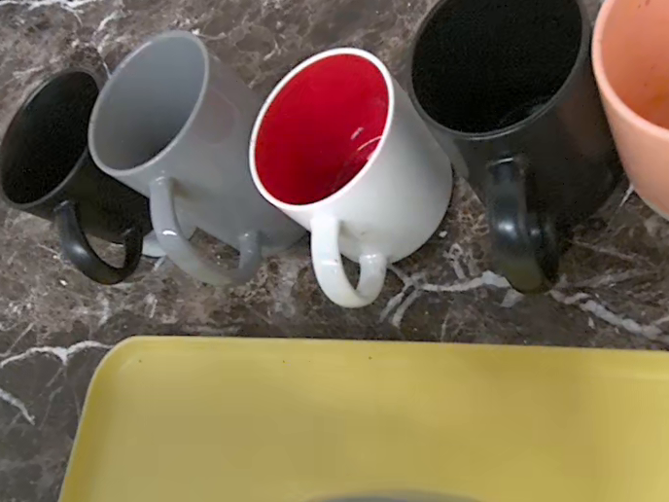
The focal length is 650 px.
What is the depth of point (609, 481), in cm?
28.0
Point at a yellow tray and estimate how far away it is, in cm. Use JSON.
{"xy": [605, 443], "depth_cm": 28.6}
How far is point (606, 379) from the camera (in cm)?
29.4
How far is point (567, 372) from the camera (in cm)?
30.3
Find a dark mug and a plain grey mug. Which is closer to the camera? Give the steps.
Dark mug: at (501, 78), depth ≈ 33.9 cm
Plain grey mug: at (164, 107), depth ≈ 37.7 cm
Comparison: 33.9 < 37.7
Closer to the camera: dark mug
